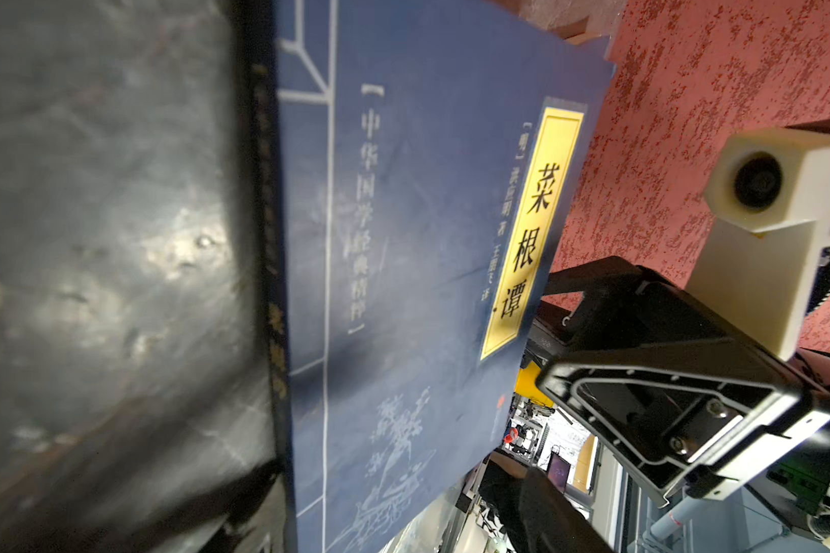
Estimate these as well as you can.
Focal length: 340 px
pointing at the blue book: required horizontal and vertical move
Use a full sentence.
Answer: The gripper is lined up with the blue book once it moves 0.6cm to the right and 8.7cm up.
move needed by the fingertips to reach the yellow label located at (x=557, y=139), gripper frame
Use a full sentence.
Answer: Your fingertips get to the yellow label if you move the hand 5.4cm to the right, 8.0cm up and 6.4cm forward.
Along the approach direction, how far is the blue book past the fingertips? Use a full sentence.
Answer: The approach-axis offset between the TCP and the blue book is 1.7cm.
